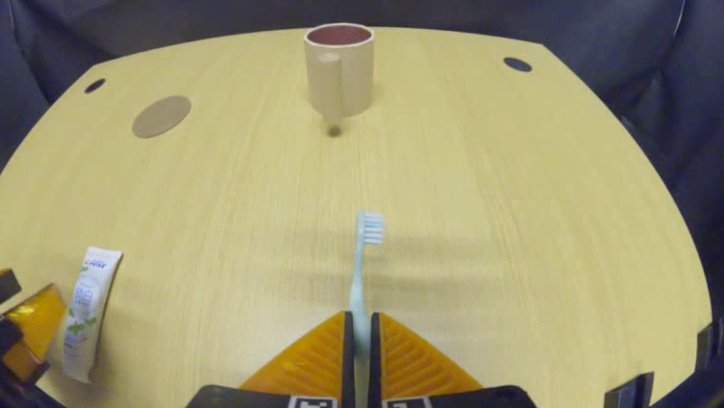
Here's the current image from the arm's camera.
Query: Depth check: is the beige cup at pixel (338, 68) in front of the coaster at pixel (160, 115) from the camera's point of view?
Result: Yep.
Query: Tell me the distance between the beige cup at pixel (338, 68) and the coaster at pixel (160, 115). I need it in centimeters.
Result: 27.6
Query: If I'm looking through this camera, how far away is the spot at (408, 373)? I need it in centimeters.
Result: 9.4
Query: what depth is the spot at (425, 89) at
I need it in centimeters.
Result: 37.9
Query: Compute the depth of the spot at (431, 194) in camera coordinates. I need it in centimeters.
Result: 27.5
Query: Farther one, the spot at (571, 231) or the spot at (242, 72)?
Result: spot at (242, 72)
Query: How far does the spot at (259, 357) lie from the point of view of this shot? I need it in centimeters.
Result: 18.7
